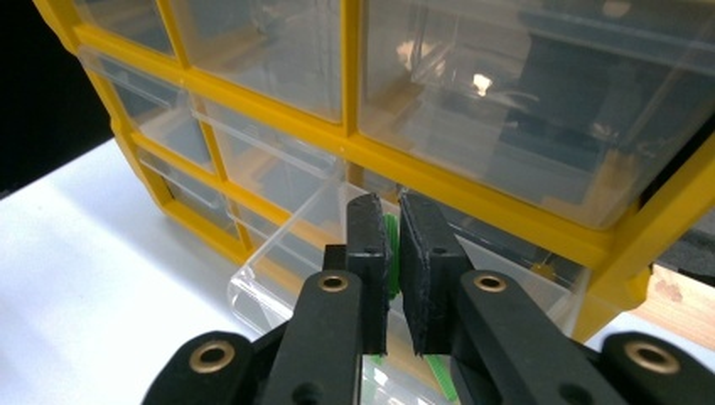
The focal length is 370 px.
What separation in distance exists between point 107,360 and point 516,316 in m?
0.369

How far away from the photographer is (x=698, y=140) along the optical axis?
103mm

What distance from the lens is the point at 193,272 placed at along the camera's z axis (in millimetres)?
373

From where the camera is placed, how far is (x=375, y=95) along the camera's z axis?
158 mm

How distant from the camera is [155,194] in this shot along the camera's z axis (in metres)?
0.389

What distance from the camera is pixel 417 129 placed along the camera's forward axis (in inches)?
6.20

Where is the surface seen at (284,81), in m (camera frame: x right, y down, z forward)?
(-0.037, -0.061, 0.186)

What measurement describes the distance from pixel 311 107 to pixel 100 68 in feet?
0.639

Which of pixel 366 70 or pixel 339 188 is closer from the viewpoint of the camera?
pixel 366 70

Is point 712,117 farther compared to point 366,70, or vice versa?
point 366,70

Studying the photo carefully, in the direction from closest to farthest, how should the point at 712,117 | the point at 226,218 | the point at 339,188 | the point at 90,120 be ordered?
the point at 712,117 < the point at 339,188 < the point at 226,218 < the point at 90,120

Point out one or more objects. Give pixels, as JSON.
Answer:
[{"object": "thin green strip", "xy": [393, 243]}]

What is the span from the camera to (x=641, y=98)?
104 mm

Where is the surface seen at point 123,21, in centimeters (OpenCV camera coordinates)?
(-15.5, -12.0, 24.2)

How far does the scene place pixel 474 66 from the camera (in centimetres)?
12.7

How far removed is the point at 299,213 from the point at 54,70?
25.51 inches

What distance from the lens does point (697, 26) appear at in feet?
0.267

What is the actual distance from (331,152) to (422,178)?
5.1cm
